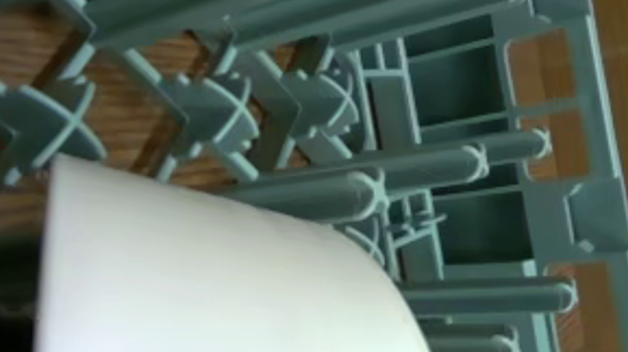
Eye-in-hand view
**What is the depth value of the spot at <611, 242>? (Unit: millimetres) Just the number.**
272

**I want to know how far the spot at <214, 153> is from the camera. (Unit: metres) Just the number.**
0.222

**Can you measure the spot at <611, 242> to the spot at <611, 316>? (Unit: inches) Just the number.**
1.5

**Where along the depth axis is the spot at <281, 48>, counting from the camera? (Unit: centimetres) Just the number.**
25.9

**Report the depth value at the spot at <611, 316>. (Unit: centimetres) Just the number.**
28.8

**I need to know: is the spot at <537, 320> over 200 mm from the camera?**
yes

